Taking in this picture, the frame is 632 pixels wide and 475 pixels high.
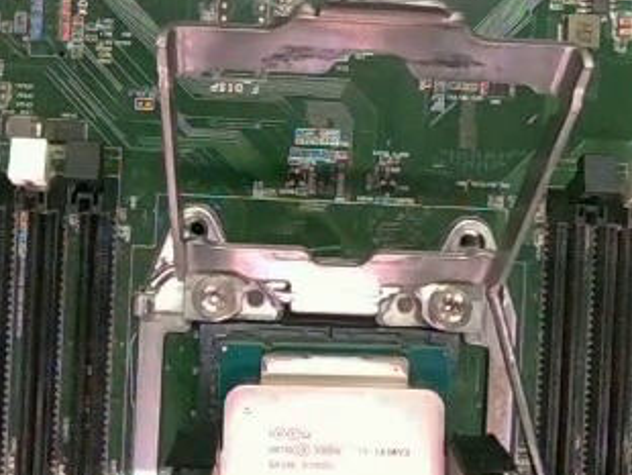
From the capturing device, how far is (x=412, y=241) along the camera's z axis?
169 millimetres

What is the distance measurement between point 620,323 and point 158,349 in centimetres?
9.5

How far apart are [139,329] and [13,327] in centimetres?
2.5

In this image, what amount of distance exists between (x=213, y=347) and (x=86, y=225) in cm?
3.5

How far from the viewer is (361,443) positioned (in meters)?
0.161

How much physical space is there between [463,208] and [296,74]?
4.4cm

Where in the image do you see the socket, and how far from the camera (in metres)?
(211, 367), 0.164 metres

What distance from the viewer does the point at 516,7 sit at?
16.6cm

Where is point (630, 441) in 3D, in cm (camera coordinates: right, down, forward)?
(6.5, 4.2, 17.2)

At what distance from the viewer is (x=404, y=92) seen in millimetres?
166

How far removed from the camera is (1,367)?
0.538ft

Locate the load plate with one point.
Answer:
(374, 35)

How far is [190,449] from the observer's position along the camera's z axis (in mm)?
141

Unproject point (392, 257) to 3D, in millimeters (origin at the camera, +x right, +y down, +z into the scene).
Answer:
(15, 4, 162)

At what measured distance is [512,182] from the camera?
0.169 metres

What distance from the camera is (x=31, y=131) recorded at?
16.1 centimetres
